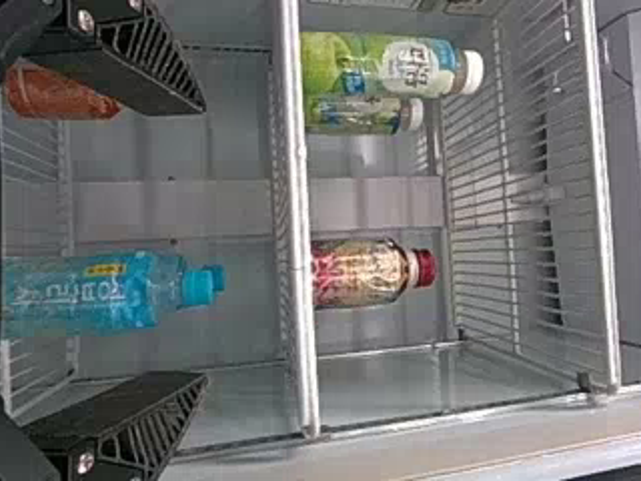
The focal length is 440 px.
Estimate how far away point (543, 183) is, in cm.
75.2
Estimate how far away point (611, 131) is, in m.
0.630
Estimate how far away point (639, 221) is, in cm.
59.2
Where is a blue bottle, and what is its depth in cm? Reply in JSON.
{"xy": [101, 295], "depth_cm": 32.7}
